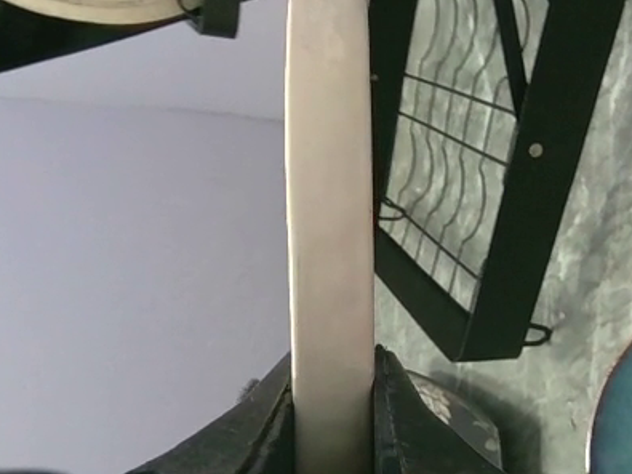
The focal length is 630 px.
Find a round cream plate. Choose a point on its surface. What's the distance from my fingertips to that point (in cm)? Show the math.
Where the fingertips would meet: pixel (340, 363), depth ≈ 14.9 cm
Round cream plate: pixel (327, 23), depth ≈ 11.4 cm
Forward = object depth - fingertip depth = 11.4 - 14.9 = -3.5 cm
Right of the fingertips ≈ -0.1 cm
Down from the fingertips ≈ -6.6 cm
Distance = √(forward² + right² + down²) = √((-3.5)² + (-0.1)² + (-6.6)²) = 7.5 cm
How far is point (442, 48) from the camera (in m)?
0.584
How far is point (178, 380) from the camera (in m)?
0.878
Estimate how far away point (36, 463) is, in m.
0.794
